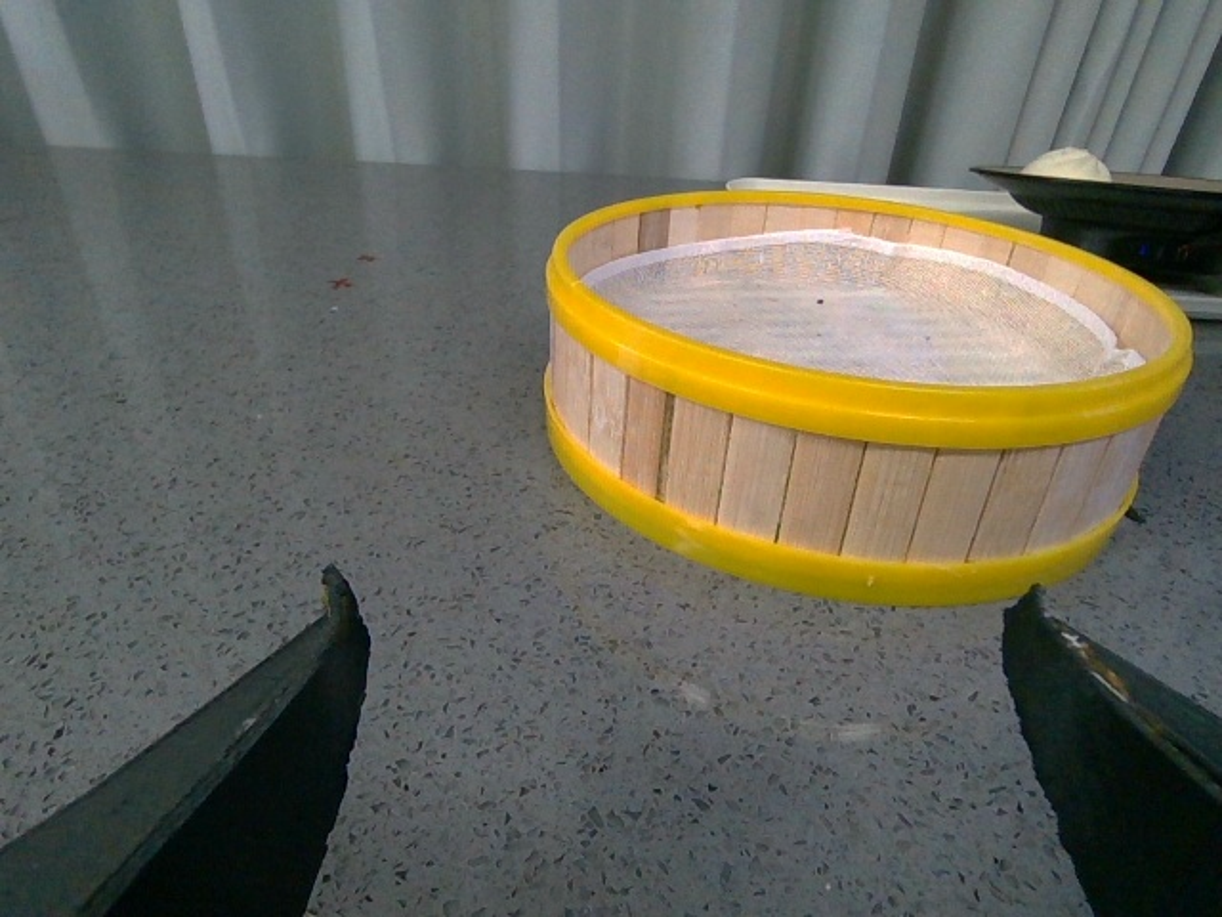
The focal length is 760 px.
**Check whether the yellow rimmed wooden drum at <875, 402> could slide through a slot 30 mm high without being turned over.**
No.

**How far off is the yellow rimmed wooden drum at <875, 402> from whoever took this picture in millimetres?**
185

